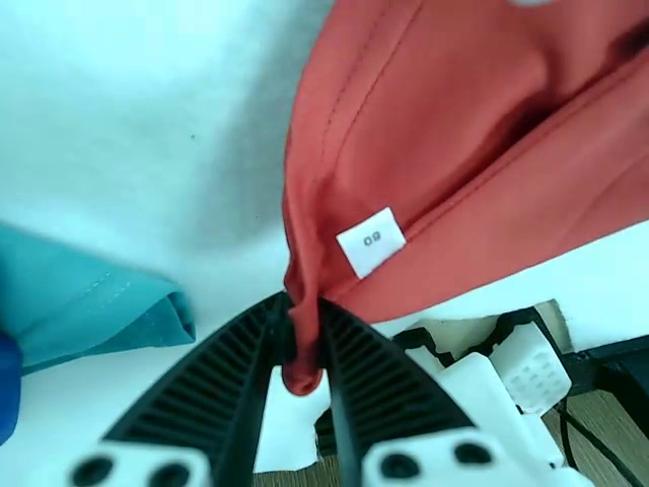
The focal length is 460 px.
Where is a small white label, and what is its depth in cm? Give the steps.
Pixel: (369, 241)
Endpoints: (347, 258), (398, 229)
Span in pixels = √((398 - 347)² + (258 - 229)²) = 59 px
Physical span ≈ 2.0 cm
Distance = focal length · physical span / span in pixels = 460 · 2.0 / 59 = 15.6 cm
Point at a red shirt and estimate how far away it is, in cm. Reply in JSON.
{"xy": [445, 131], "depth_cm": 14.0}
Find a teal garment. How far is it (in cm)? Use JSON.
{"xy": [85, 305], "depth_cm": 14.3}
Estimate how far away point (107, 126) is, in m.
0.126
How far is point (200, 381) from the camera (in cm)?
9.5
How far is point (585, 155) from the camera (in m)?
0.153
